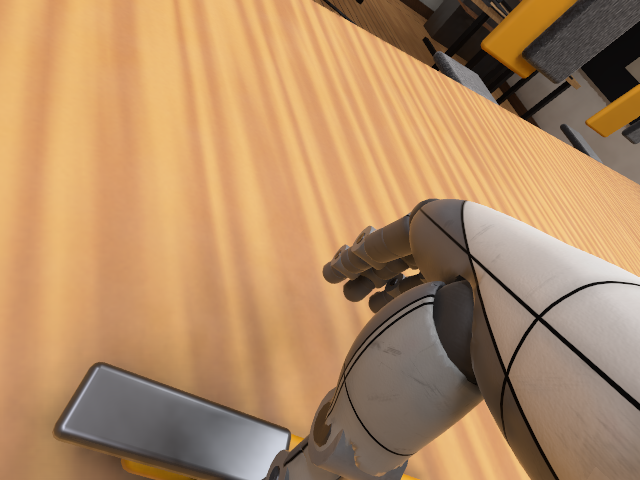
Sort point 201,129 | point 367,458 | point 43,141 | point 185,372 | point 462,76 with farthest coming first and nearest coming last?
1. point 462,76
2. point 201,129
3. point 43,141
4. point 185,372
5. point 367,458

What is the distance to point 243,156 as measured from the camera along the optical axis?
31.0 centimetres

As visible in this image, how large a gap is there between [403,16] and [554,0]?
3265 millimetres

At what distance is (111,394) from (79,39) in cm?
27.0

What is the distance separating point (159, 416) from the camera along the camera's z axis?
15.2 centimetres

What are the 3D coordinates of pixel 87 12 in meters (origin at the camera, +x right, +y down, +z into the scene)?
(-0.190, -0.186, 0.292)

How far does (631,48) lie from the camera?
13.588ft

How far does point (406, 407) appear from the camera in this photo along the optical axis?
0.274ft

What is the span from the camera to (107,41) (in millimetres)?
288

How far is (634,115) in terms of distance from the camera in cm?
252.3

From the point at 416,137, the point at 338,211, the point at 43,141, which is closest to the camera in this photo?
the point at 43,141

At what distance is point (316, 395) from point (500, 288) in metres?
0.190

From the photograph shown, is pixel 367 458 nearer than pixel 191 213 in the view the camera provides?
Yes

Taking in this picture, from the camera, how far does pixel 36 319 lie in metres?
0.171

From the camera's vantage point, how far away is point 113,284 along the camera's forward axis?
0.198 m

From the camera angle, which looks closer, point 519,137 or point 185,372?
point 185,372

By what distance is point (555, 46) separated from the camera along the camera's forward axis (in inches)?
62.67

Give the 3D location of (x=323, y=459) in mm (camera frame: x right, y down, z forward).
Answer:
(1, 60, 97)

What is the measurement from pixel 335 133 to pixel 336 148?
0.027 meters

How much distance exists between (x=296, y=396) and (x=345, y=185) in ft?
0.726

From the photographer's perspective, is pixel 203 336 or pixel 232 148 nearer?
pixel 203 336

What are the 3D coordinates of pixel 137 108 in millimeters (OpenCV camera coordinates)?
(-139, -100, 271)

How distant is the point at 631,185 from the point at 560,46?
86.5 cm
